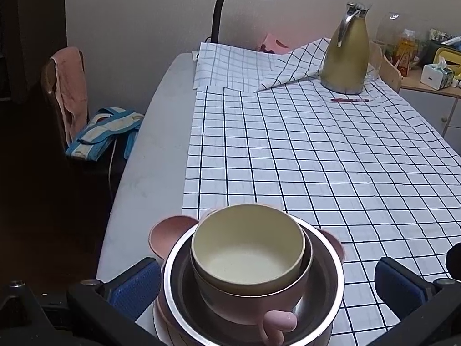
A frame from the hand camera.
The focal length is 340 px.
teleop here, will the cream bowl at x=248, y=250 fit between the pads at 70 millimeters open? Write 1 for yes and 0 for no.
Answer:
0
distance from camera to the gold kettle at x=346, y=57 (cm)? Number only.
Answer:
97.9
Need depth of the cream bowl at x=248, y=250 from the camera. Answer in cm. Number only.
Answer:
34.6
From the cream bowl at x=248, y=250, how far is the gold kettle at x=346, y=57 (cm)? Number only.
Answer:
81.8
